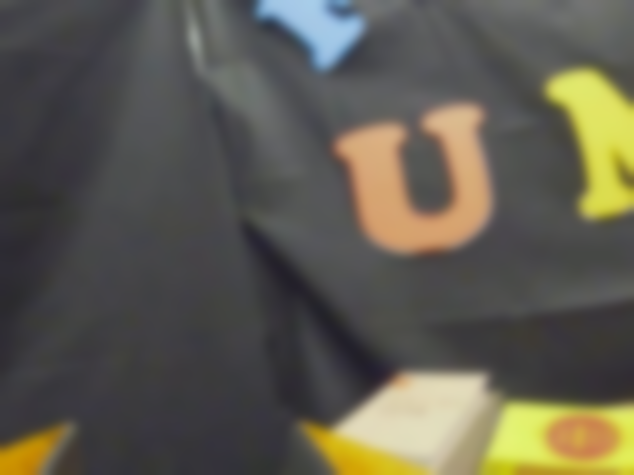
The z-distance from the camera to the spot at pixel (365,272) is 93.9 centimetres.
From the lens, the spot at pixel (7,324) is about 62.6 centimetres away.
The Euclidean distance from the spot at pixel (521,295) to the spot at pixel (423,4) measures 73.2 centimetres.
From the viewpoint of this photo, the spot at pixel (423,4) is 80.5 centimetres away.
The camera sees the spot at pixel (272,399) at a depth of 102.9 centimetres.
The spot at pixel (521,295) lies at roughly 76.8 centimetres from the camera.
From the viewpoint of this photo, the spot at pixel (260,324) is 103.9 centimetres away.
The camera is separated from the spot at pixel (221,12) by 104.2 centimetres.
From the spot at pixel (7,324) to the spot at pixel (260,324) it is 60.4 centimetres.
